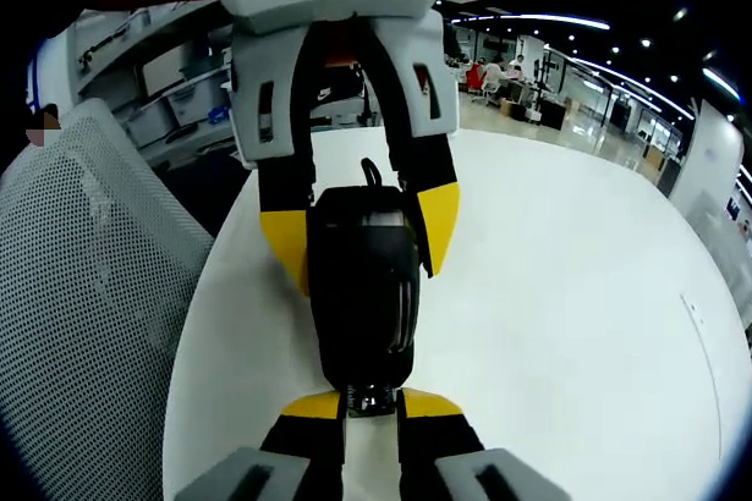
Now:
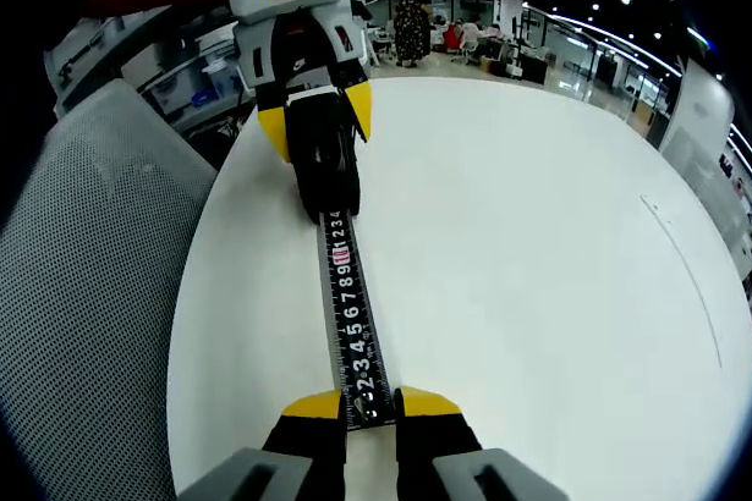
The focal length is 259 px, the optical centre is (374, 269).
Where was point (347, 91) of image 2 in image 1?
[422, 190]
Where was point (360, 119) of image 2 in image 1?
[433, 241]
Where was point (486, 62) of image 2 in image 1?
[506, 105]
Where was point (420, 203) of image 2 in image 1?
[487, 358]
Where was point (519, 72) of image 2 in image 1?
[537, 117]
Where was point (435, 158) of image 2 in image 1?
[502, 272]
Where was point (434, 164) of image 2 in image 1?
[501, 284]
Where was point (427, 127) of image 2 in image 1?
[485, 214]
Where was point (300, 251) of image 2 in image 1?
hidden
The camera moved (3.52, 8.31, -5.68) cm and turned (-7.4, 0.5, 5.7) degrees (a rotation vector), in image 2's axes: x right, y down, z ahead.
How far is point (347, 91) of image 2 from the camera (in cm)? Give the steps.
Match in image 1: (422, 190)
Lens distortion: too large to triangulate
Depth by eye ≈ 15.8 cm
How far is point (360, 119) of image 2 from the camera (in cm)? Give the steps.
Match in image 1: (433, 241)
Lens distortion: too large to triangulate
Depth by eye ≈ 17.2 cm
